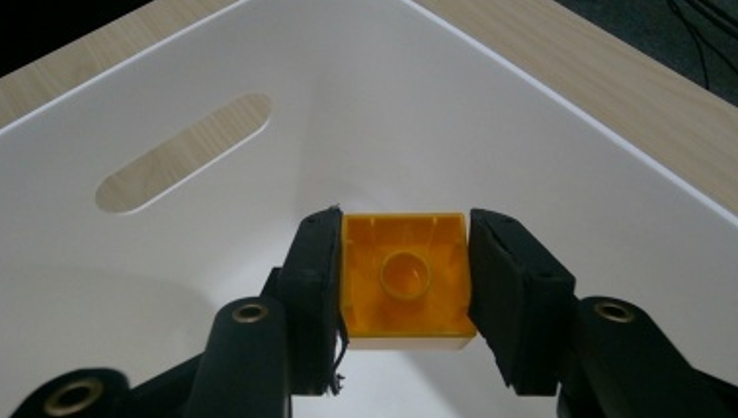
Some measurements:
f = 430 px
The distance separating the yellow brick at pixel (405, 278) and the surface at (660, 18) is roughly 151.3 centimetres.
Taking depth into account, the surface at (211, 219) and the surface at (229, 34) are 9.9 centimetres apart.
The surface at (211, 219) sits 22.2 centimetres from the camera.
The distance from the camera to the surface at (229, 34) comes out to 15.9 centimetres.
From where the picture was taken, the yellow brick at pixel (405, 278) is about 9.4 centimetres away.
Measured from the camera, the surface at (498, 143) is 15.6 centimetres away.
